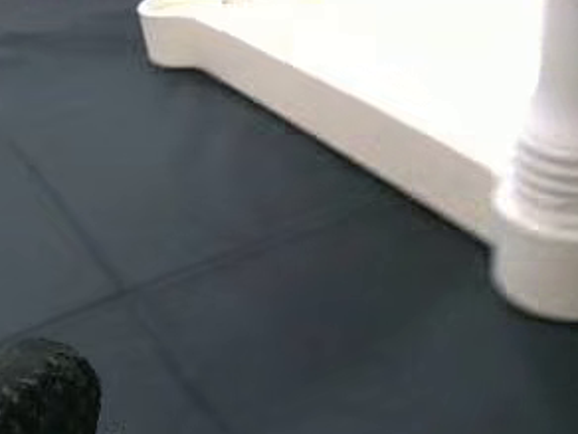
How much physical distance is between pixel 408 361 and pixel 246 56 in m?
0.244

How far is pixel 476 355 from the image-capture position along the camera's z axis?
0.277 meters

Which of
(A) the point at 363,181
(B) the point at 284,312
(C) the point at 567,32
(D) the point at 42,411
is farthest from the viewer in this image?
(A) the point at 363,181

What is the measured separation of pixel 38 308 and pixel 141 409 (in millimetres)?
82

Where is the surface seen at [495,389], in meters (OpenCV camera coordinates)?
(0.069, 0.058, 0.262)

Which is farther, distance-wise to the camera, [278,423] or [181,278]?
[181,278]

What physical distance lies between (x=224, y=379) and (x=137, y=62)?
1.079ft

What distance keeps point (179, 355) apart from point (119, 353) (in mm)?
23

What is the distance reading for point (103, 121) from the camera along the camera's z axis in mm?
478

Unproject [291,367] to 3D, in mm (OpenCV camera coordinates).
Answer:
(1, 54, 282)

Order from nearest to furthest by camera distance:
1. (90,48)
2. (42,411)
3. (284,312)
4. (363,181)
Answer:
1. (42,411)
2. (284,312)
3. (363,181)
4. (90,48)

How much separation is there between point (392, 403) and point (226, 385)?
58 mm

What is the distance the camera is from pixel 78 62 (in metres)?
0.566

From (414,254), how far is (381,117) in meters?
0.074

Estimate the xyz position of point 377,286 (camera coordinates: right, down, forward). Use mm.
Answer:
(35, 28, 319)

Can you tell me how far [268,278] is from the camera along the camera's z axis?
1.084 ft

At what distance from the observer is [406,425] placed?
0.829ft

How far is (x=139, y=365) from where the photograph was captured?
0.290m

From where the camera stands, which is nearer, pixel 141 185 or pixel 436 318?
pixel 436 318

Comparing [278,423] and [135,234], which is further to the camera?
[135,234]

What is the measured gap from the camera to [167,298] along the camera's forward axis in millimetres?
324

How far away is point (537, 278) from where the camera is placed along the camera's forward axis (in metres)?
0.285

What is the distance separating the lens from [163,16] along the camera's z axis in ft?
1.699
